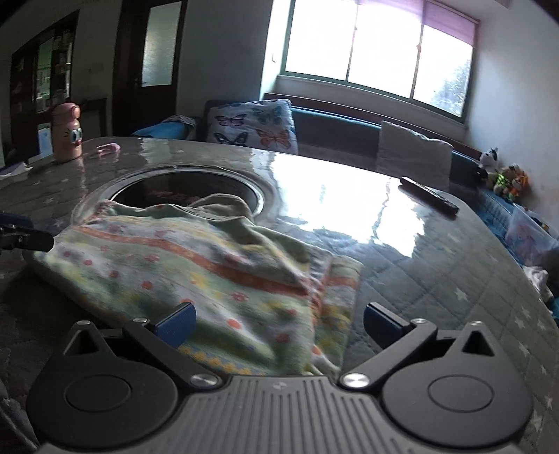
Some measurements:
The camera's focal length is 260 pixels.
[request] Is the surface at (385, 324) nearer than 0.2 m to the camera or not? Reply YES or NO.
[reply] YES
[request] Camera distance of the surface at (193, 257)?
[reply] It's about 21.4 cm away.
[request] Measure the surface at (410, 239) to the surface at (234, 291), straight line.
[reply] 27.6 cm or so.
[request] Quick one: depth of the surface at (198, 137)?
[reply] The depth is 176.5 cm.
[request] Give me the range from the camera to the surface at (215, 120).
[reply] I'd say 167.7 cm.
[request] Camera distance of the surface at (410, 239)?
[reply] 35.0 cm or so.
